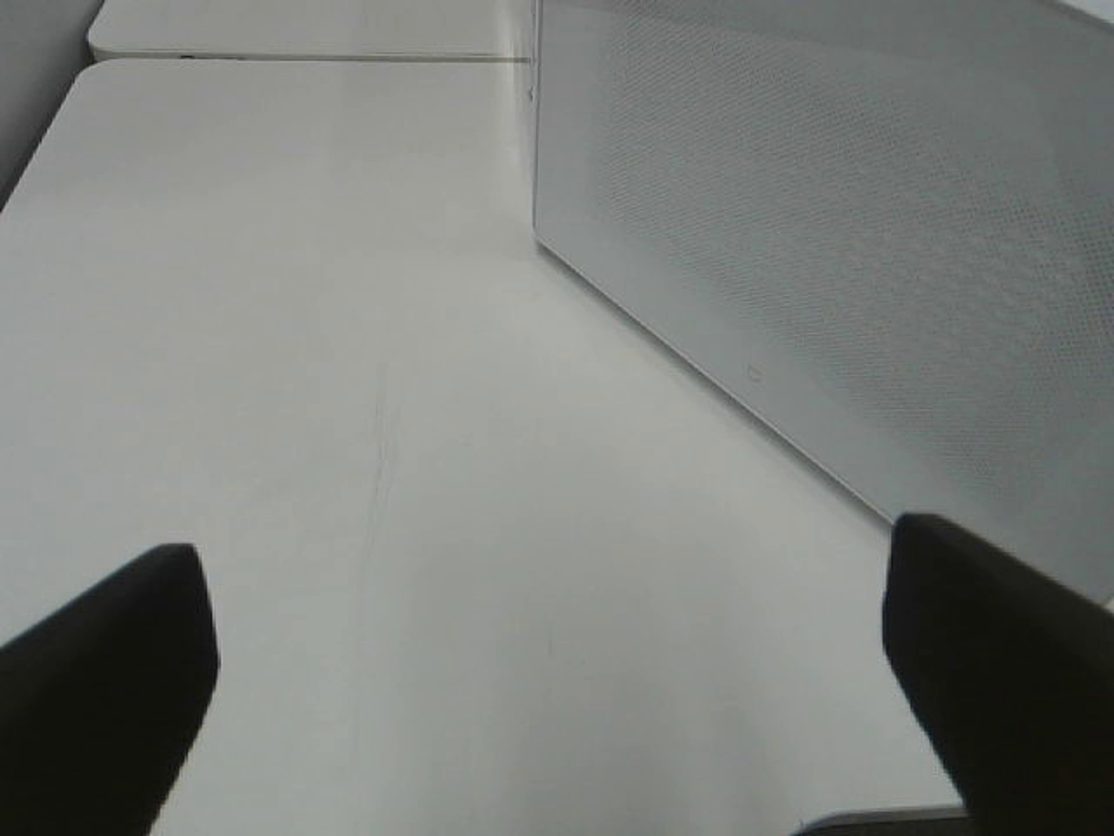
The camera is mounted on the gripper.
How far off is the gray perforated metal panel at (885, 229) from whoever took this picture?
13.4 in
